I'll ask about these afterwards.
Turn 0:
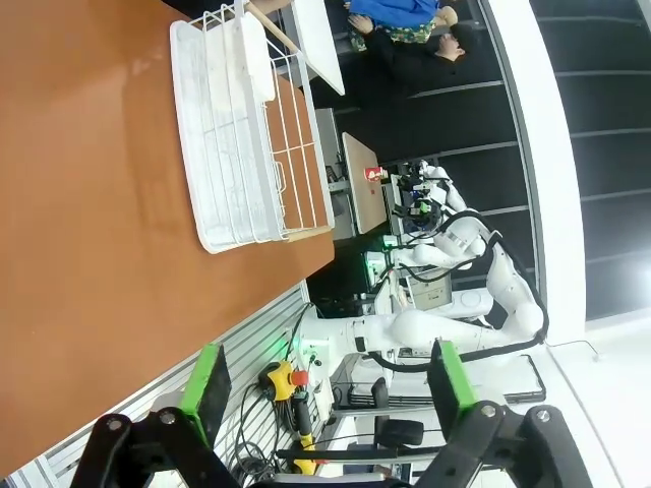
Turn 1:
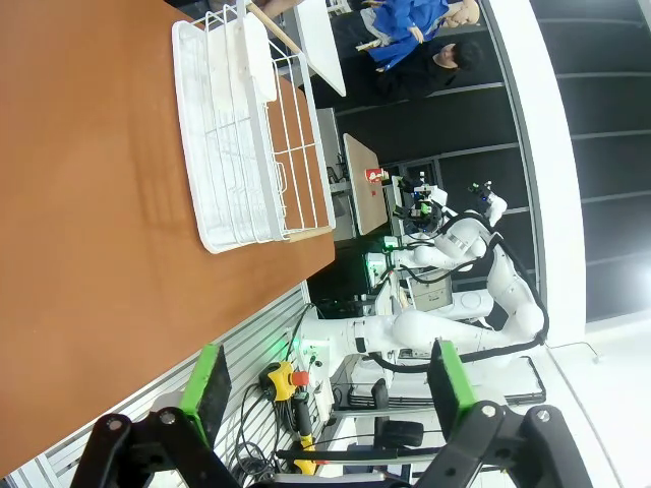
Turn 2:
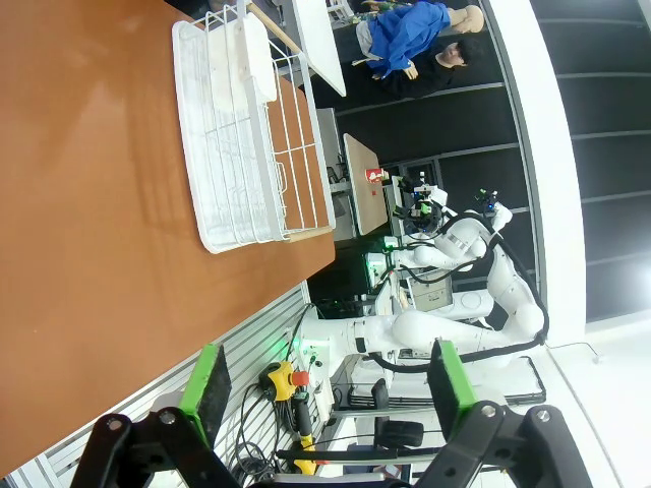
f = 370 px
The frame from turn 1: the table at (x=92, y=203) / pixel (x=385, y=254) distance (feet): 6.6
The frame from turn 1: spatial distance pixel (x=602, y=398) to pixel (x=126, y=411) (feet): 12.9
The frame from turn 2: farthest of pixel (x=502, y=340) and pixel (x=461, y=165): pixel (x=461, y=165)
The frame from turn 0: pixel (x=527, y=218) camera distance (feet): 13.6
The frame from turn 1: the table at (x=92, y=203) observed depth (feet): 1.2
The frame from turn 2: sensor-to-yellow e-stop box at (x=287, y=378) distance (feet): 2.8
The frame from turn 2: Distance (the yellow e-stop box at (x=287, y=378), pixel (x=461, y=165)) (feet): 14.2
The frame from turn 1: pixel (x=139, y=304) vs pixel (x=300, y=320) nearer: pixel (x=139, y=304)
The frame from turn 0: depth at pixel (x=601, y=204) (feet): 12.3
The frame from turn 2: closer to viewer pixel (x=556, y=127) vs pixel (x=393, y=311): pixel (x=393, y=311)
